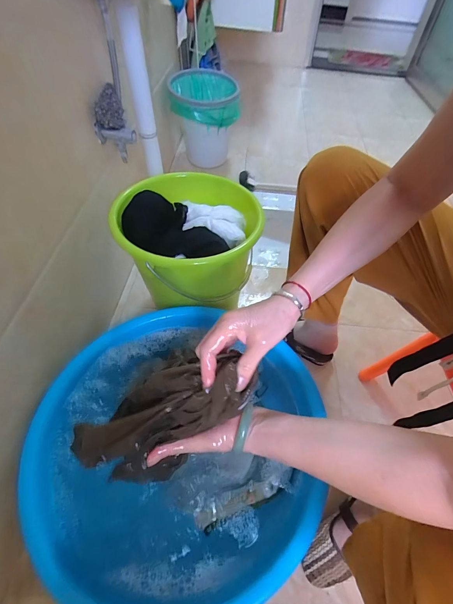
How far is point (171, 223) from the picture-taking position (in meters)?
0.682

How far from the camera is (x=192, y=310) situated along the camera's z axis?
62.9cm

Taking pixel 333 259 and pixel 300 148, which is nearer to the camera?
pixel 333 259

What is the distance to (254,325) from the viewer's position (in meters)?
0.312

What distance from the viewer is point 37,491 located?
1.500 feet

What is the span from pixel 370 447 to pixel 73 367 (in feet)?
1.718

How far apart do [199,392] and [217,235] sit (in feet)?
1.363

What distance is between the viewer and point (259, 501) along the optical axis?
0.471 m

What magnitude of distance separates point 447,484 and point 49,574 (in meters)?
0.505

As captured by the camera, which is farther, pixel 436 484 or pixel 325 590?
pixel 325 590

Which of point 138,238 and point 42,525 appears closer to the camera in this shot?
point 42,525

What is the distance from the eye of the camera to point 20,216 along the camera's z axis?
50.5 centimetres

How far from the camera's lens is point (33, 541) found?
1.369 ft

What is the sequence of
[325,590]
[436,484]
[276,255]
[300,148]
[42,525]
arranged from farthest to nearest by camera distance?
[300,148] → [276,255] → [325,590] → [42,525] → [436,484]

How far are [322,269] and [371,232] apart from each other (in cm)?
7.6

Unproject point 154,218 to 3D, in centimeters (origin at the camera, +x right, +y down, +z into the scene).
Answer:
(-15.7, -18.7, 67.0)

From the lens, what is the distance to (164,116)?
1.217 m

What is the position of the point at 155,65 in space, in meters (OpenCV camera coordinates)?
(-0.242, -0.829, 1.059)

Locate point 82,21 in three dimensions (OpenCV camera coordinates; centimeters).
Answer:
(-25.2, -49.9, 55.0)

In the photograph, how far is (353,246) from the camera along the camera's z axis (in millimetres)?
339

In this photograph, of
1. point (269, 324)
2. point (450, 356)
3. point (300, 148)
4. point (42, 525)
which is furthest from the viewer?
point (300, 148)

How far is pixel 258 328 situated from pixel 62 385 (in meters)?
0.428

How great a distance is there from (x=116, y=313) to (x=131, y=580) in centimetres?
57.5
